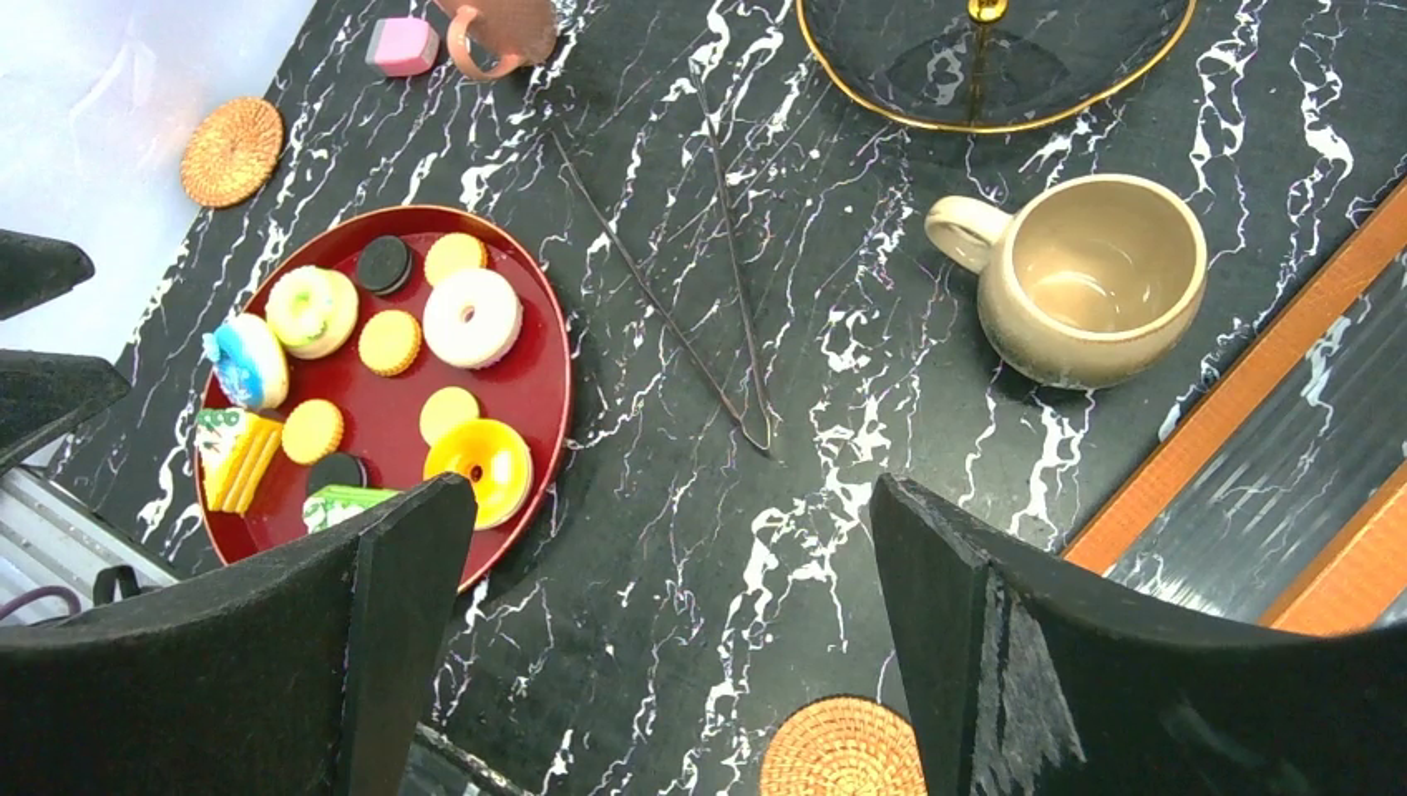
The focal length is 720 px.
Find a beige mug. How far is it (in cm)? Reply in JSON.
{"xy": [1087, 264], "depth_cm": 39.7}
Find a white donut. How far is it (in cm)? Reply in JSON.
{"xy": [472, 322], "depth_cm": 48.2}
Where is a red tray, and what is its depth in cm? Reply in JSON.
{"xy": [520, 388], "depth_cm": 49.1}
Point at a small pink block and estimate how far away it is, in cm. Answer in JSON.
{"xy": [402, 50], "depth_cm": 57.8}
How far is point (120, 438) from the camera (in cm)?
58.2
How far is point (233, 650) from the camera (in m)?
0.074
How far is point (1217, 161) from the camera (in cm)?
41.6
